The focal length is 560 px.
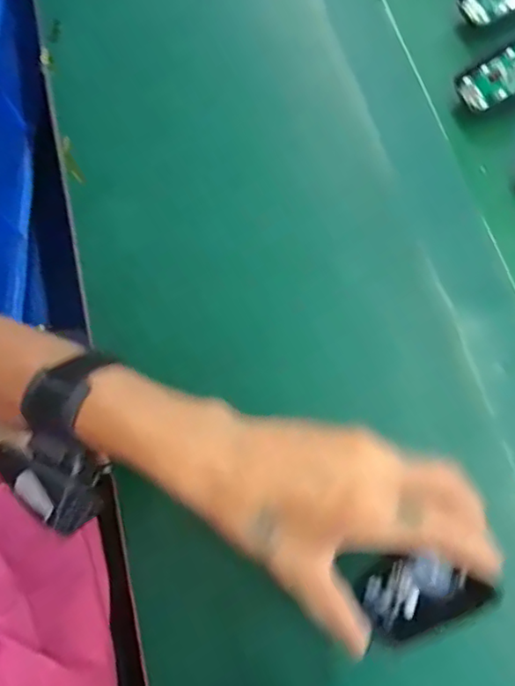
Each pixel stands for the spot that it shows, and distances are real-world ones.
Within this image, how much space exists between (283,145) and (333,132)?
4.4cm

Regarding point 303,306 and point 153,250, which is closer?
point 153,250

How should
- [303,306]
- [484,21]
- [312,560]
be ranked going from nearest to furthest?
[312,560], [484,21], [303,306]

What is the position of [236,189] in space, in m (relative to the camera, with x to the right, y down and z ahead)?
(-0.016, -0.133, 0.478)

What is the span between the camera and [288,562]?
0.273 m

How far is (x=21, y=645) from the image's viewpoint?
1.305 ft

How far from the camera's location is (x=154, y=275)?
50.2 centimetres

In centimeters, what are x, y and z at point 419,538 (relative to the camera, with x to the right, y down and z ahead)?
(7.3, 8.6, 24.5)

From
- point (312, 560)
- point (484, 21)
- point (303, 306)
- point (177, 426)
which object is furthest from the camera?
point (303, 306)

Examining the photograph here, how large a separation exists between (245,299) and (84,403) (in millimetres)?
249

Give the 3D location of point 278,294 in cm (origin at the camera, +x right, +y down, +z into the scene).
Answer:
(2.2, -4.8, 53.5)

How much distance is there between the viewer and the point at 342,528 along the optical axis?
25.6cm

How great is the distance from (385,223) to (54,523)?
0.365m

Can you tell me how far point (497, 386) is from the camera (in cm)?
36.4

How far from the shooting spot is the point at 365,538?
0.255m

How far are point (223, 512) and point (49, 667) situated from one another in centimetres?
22.6

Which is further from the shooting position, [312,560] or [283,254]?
[283,254]

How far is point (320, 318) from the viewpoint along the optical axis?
54.5 cm

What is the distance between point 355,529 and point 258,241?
0.314 meters

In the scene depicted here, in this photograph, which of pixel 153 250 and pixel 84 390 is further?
pixel 153 250

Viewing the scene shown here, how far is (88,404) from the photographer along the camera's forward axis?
0.310m

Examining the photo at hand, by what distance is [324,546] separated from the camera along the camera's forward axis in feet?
0.868

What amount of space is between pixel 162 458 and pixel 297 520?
0.239 ft
